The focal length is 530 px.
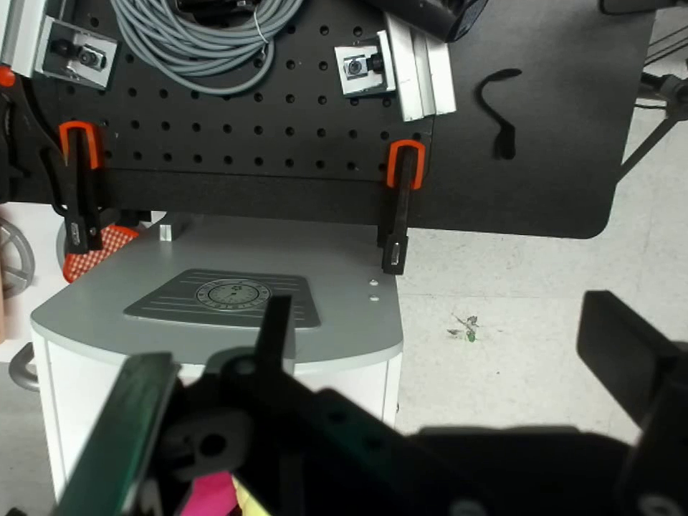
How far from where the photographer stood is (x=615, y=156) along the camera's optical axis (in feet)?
1.406

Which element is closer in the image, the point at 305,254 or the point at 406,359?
the point at 305,254

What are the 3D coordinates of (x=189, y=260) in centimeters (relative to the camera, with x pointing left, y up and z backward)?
(13.5, -0.2, -46.0)

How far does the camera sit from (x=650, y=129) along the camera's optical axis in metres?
1.071

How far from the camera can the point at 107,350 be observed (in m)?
0.311

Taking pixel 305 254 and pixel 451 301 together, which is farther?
pixel 451 301

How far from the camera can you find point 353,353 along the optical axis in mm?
324

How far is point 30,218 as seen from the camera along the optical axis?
2.441 ft

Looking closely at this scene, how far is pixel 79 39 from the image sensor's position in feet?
1.308

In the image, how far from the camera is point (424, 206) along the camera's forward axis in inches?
17.68

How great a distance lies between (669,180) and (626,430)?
25.22 inches

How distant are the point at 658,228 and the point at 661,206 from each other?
50 millimetres

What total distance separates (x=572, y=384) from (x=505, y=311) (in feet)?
0.884

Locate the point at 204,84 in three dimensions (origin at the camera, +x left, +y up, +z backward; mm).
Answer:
(109, 136, -412)

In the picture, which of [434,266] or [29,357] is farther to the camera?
[434,266]

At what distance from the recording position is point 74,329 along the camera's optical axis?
33.4cm

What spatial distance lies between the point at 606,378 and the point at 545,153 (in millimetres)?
322

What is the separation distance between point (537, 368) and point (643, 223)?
41.4 cm

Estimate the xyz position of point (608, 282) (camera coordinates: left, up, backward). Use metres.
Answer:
(-0.604, -0.055, -1.202)

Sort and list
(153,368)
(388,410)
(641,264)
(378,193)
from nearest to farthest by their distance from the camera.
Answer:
(153,368) < (388,410) < (378,193) < (641,264)

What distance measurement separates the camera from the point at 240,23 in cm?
39.0

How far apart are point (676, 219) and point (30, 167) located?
1.212 metres

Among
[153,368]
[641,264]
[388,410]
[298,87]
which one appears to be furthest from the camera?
[641,264]
